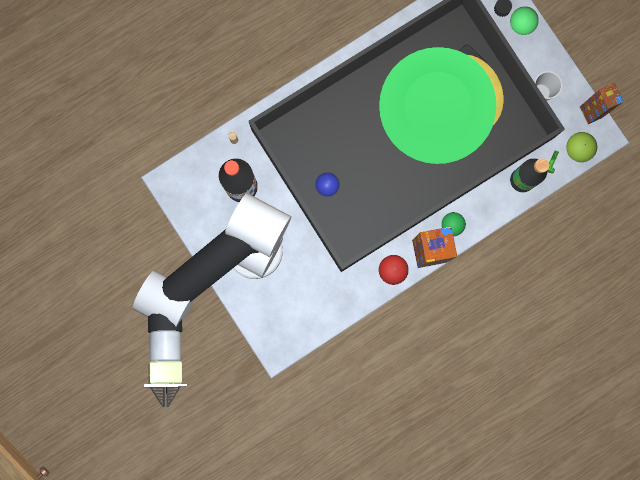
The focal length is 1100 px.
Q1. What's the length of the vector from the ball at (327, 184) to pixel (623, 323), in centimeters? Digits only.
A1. 113

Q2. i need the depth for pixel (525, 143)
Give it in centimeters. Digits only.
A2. 261

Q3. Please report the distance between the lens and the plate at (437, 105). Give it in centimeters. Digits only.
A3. 253

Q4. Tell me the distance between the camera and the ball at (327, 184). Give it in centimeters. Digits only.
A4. 254

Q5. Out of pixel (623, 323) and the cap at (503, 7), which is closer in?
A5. cap at (503, 7)

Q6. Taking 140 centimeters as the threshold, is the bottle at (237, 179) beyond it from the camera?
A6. Yes

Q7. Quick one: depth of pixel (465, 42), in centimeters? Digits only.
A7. 263

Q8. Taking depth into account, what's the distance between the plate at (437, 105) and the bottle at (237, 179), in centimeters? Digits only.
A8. 51

